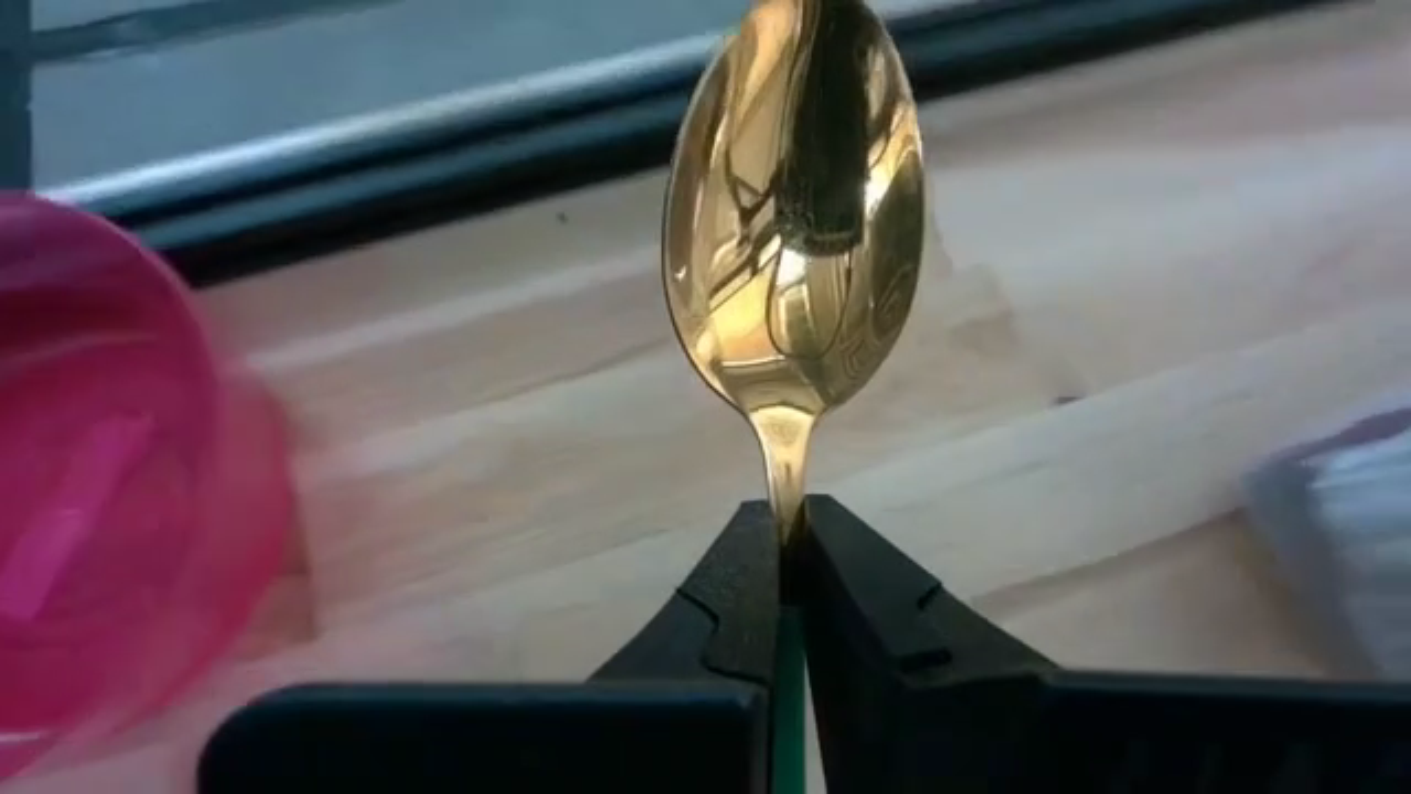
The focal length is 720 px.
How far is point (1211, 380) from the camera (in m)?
0.174
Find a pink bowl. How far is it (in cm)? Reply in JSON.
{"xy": [100, 530], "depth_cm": 15.5}
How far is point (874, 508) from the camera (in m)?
0.164
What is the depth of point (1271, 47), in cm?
20.5
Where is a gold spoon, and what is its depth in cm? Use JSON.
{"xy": [796, 210], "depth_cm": 10.4}
